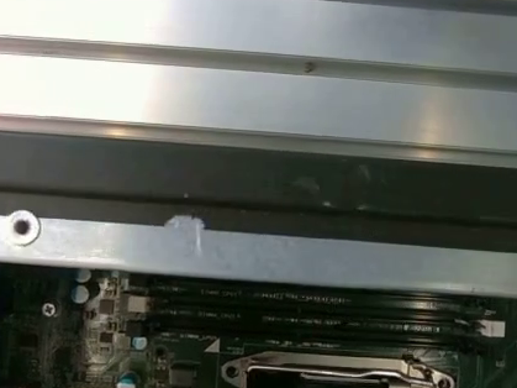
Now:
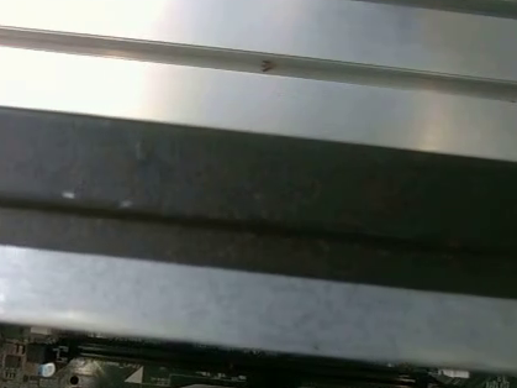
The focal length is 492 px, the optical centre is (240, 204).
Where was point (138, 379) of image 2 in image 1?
[216, 349]
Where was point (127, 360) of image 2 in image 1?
[206, 332]
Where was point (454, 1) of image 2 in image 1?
[478, 3]
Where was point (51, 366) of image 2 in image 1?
[143, 339]
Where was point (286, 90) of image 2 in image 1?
[329, 90]
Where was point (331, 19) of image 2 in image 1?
[368, 23]
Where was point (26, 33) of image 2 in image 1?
[94, 46]
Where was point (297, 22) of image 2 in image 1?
[338, 27]
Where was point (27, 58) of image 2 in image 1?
[96, 68]
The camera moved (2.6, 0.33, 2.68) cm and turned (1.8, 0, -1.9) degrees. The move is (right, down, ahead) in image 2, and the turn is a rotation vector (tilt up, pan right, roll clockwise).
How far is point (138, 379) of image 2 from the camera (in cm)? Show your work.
Match in image 1: (216, 349)
Lens distortion: small
With the camera's turn undone = (216, 349) rotated by (-1.8, 0, 1.9) degrees = (211, 365)
Disparity in x = 211 - 138 = 73 px
Pixels from centre = 211 - 240 = -29 px
Depth = (focal length * move right - pixels from centre * move ahead) / disparity = (492 * 2.6 - (-29) * 2.68) / 73 = (1279.2 - (-77.72)) / 73 = 1356.92 / 73 = 18.6 cm
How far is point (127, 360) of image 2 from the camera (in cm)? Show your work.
Match in image 1: (206, 332)
Lens distortion: small
With the camera's turn undone = (206, 332) rotated by (-1.8, 0, 1.9) degrees = (201, 347)
Disparity in x = 201 - 127 = 74 px
Pixels from centre = 201 - 240 = -39 px
Depth = (focal length * move right - pixels from centre * move ahead) / disparity = (492 * 2.6 - (-39) * 2.68) / 74 = (1279.2 - (-104.52)) / 74 = 1383.72 / 74 = 18.7 cm
